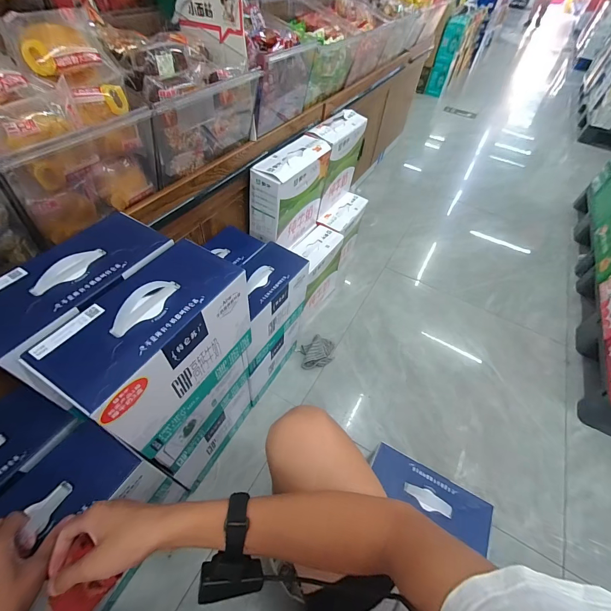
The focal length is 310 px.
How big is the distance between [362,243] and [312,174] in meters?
0.708

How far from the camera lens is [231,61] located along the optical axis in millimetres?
659

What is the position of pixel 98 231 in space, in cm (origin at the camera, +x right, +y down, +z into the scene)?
(-34.6, -12.3, 51.4)

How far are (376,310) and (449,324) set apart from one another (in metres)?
0.292

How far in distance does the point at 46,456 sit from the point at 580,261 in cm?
199.9

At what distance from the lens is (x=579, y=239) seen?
1534 mm

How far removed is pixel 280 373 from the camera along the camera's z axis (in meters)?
1.041

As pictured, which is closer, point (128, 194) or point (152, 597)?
point (128, 194)

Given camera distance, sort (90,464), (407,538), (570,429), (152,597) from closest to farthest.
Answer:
(407,538), (90,464), (152,597), (570,429)

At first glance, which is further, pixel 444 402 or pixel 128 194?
pixel 444 402

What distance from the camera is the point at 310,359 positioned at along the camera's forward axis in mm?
1064

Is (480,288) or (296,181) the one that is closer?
(296,181)

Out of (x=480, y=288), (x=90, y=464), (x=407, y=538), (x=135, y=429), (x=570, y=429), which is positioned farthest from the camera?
(x=480, y=288)

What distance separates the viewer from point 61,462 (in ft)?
1.581

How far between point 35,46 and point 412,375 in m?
1.135

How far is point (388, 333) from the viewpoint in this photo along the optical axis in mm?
1169

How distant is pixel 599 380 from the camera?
1.079 meters

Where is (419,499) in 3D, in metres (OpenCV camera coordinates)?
(0.249, 0.421, 0.671)

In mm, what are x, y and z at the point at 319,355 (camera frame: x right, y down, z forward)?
(48, 174, 1072)

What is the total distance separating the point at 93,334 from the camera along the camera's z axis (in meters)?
0.396

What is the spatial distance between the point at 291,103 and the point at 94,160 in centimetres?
58.2

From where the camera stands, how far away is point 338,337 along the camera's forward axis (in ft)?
3.741

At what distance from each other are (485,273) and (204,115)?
4.096 ft
